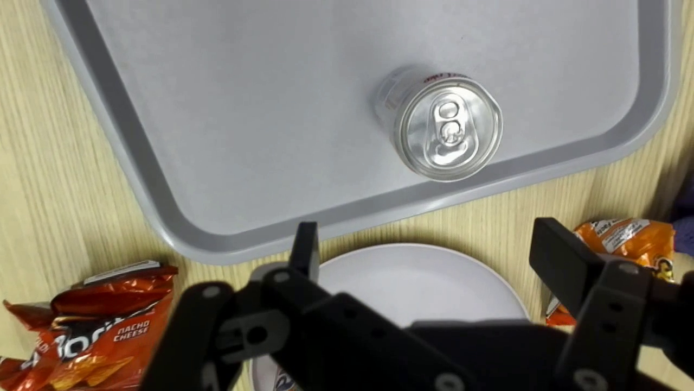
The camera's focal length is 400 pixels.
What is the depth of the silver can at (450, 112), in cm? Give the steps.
Physical size ≈ 5.3 cm
Edges: (394, 144), (488, 92)
Apparent size = √((488 - 394)² + (144 - 92)²) = 107 px
Distance from the camera = focal length × physical size / apparent size = 400 × 5.3 / 107 = 19.8 cm
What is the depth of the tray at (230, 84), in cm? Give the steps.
Physical size ≈ 41.1 cm
Edges: (105, 132), (655, 132)
Apparent size = 655 - 105 = 550 px
Distance from the camera = focal length × physical size / apparent size = 400 × 41.1 / 550 = 29.9 cm
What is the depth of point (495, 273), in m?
0.341
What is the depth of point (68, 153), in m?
0.303
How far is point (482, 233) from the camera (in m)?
0.345
